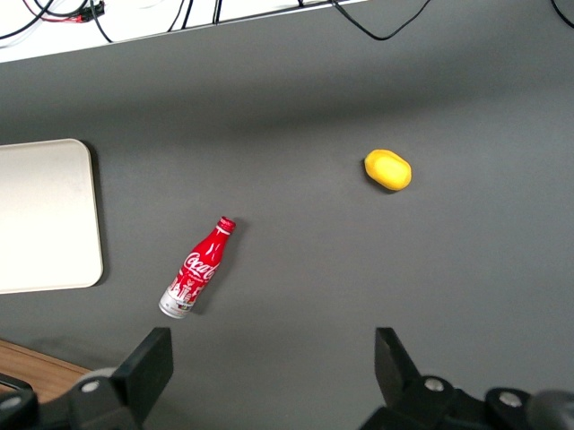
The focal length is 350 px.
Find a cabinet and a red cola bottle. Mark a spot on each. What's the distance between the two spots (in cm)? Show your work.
Cabinet: at (32, 375), depth: about 58.1 cm
Red cola bottle: at (199, 270), depth: about 57.2 cm
Gap in the image plane: about 34.0 cm
Depth gap = 58.1 - 57.2 = 0.9 cm
Total distance = sqrt(gap in the image plane^2 + depth gap^2) = sqrt(34.0^2 + 0.9^2) = 34.0 cm
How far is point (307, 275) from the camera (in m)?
0.614
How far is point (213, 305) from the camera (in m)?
0.624
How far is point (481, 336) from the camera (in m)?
0.603
